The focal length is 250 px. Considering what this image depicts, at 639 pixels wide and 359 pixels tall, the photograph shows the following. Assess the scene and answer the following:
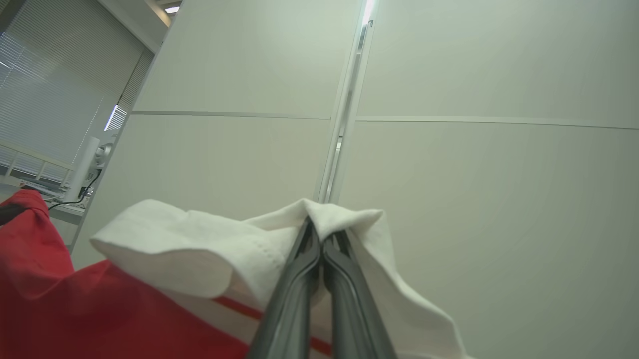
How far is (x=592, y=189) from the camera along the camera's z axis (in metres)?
0.53

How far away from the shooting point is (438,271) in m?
0.59

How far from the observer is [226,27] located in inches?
43.02

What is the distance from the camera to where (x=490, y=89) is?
2.221ft

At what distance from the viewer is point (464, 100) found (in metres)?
0.69

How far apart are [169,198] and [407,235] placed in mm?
816

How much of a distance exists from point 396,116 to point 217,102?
689 millimetres

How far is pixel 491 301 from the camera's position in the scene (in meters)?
0.54

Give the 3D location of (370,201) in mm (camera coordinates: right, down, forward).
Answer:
(147, 7, 690)

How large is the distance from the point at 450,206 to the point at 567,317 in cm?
32.6

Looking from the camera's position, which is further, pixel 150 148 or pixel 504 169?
pixel 150 148

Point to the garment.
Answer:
(209, 245)

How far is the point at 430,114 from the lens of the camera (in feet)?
2.33

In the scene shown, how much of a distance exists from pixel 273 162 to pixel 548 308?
0.80 metres

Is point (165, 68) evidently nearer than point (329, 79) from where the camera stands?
No

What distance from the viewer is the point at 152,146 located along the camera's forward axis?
39.66 inches

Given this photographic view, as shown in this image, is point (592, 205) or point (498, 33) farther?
point (498, 33)

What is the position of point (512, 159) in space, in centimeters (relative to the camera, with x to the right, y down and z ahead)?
(48.9, -9.9, 60.6)
